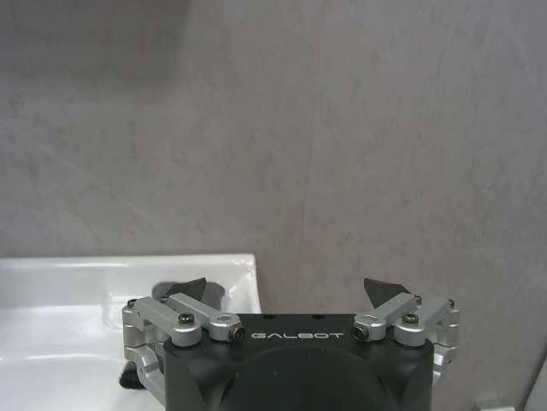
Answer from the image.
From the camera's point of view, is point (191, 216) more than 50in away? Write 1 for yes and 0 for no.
0
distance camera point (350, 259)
Around 0.63m
